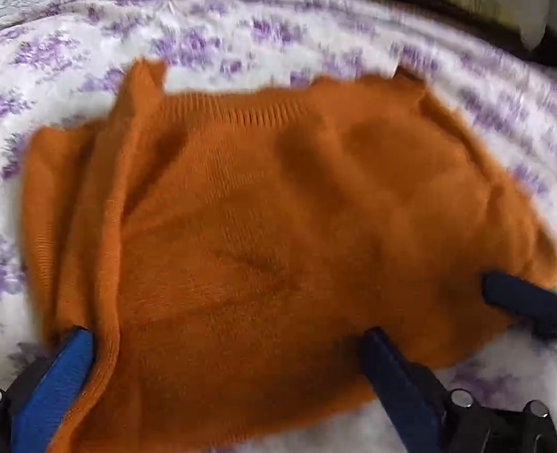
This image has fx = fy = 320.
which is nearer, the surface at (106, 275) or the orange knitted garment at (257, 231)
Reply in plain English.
Out of the surface at (106, 275) and the orange knitted garment at (257, 231), closest to the camera is the surface at (106, 275).
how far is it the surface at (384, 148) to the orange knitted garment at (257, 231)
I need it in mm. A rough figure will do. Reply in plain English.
A straight line from the surface at (384, 148) to the orange knitted garment at (257, 231) would be 93 mm long.
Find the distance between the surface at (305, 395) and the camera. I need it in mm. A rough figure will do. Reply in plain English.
The z-distance from the camera to the surface at (305, 395) is 100 mm.
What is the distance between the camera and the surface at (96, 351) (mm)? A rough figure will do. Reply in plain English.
In camera coordinates, the surface at (96, 351) has a depth of 92 mm.
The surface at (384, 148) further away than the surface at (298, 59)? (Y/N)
N
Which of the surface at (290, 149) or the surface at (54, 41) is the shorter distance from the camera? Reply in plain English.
Looking at the surface at (290, 149) and the surface at (54, 41), what sits nearer the lens is the surface at (290, 149).
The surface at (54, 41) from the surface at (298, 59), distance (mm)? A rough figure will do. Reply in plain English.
The vector from the surface at (54, 41) to the surface at (298, 59) has a length of 254 mm.
